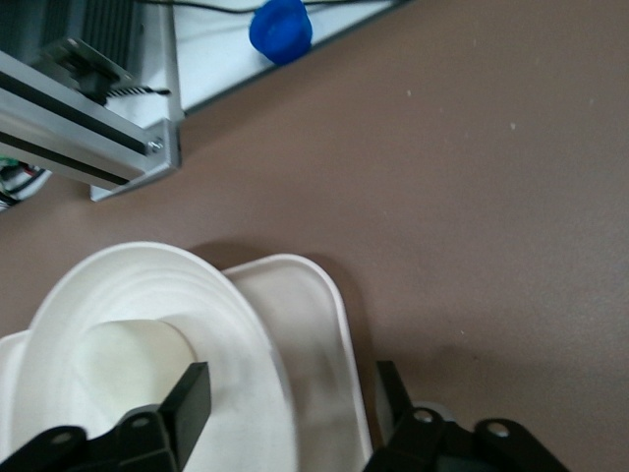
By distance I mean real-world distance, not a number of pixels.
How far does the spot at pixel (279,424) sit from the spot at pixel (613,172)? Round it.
19 centimeters

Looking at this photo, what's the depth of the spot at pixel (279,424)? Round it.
19 centimeters

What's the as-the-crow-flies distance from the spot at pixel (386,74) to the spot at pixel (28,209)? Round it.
32 centimeters

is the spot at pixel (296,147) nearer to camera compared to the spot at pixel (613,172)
no

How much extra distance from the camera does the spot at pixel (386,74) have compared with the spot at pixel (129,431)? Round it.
11 centimeters

